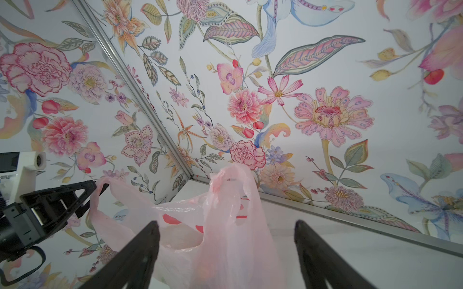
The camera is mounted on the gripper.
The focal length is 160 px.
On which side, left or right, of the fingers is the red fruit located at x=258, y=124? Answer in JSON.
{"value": "right"}
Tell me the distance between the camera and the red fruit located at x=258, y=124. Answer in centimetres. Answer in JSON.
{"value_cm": 49.6}
